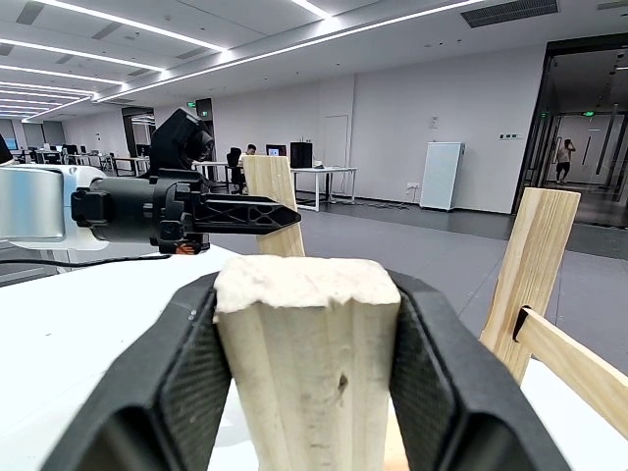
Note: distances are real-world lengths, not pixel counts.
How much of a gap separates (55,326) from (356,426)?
1.758 feet

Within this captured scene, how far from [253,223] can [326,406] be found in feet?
0.517

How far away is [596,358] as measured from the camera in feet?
0.589

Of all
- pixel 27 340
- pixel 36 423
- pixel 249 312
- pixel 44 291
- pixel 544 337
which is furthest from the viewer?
pixel 44 291

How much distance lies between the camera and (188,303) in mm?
67

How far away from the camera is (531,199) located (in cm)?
21.8

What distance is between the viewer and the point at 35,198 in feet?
0.627

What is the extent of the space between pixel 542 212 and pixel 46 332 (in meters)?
0.602

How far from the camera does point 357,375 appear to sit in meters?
0.077

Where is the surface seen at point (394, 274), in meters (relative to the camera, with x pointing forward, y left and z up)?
(0.080, -0.022, -0.006)

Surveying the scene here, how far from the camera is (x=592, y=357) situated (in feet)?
0.592

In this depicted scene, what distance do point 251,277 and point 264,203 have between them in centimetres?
15.0

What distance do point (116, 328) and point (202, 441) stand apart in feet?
1.538

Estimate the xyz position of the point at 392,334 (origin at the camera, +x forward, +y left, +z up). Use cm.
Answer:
(7.4, -2.0, -2.0)

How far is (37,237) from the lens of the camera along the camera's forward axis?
0.638 ft

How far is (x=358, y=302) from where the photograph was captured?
7.0cm

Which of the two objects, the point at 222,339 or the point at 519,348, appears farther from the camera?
the point at 519,348

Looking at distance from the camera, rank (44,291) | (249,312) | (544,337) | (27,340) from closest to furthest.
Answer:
1. (249,312)
2. (544,337)
3. (27,340)
4. (44,291)

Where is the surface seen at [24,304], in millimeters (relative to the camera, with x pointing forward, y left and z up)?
(497, 486, -86)

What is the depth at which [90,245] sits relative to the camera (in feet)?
0.702

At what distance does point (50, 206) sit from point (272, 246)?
148mm

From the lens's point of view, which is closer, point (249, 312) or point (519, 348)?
point (249, 312)
